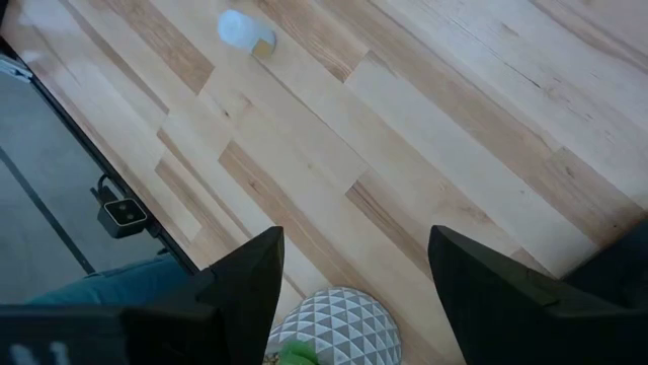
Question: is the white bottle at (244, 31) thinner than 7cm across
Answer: Yes.

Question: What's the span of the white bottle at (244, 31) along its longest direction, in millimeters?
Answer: 63mm.

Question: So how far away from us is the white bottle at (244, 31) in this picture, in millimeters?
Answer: 322mm.

